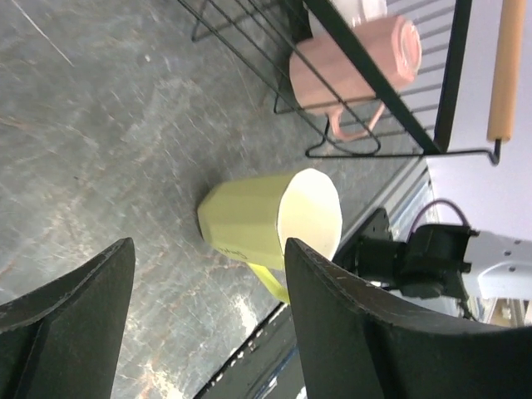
1. Which direction word would mislead someone about where the pink mug at (388, 35) is relative to the yellow-green mug at (256, 211), right or left?
Left
2. Which of the yellow-green mug at (256, 211) or the pink mug at (388, 35) would a right-to-left scan of the image pass over second?
The yellow-green mug
3. Turn the image a quarter turn anticlockwise: which of the pink mug at (388, 35) or the yellow-green mug at (256, 211) is then nearer the right-hand edge?
The yellow-green mug
